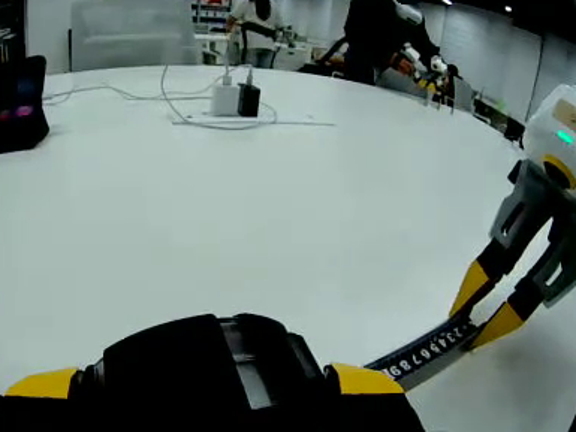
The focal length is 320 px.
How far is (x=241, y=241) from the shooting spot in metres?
0.250

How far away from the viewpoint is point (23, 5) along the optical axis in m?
2.405

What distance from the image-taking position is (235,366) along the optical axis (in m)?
0.078

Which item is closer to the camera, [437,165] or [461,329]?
[461,329]

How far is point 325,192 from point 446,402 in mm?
247

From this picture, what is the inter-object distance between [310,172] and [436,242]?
0.171m

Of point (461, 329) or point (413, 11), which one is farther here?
point (413, 11)

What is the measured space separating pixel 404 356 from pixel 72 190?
316 mm

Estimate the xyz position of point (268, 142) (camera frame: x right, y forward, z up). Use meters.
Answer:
(-0.026, 0.444, 0.104)

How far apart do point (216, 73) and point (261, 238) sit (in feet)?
2.551

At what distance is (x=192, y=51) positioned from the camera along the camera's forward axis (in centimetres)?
99.3

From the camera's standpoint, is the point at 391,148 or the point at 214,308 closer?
the point at 214,308

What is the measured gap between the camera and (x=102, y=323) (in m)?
0.155

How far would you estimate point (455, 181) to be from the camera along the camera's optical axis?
499 mm

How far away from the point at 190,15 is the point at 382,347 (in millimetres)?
1167

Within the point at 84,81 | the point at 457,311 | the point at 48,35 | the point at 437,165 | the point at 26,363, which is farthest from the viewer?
the point at 48,35

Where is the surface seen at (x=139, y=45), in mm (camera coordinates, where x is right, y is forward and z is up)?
(-470, 879, 595)

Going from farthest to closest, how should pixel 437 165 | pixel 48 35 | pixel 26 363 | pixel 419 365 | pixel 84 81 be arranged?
pixel 48 35 → pixel 84 81 → pixel 437 165 → pixel 419 365 → pixel 26 363

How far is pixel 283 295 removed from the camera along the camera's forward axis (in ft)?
0.698

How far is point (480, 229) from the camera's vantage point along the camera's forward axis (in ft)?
1.228

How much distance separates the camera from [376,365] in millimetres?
167

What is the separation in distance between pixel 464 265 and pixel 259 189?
0.235 metres

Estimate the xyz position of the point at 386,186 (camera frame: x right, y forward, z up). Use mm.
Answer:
(133, 405, 39)
